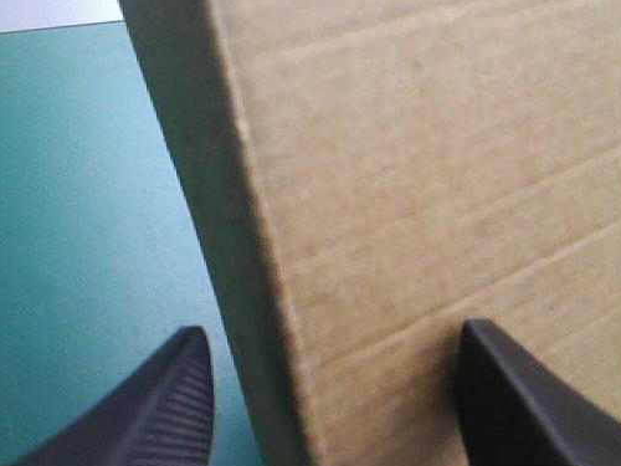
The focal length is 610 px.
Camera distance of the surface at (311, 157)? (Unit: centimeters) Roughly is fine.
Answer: 10 centimeters.
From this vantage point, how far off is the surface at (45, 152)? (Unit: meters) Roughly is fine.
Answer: 0.49 meters.
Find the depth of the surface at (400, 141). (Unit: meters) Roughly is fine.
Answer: 0.11 meters.
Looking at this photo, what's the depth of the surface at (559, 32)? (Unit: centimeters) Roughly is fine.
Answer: 12 centimeters.
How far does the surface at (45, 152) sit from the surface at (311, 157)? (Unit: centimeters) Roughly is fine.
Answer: 45 centimeters.
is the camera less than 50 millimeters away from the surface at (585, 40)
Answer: Nope.
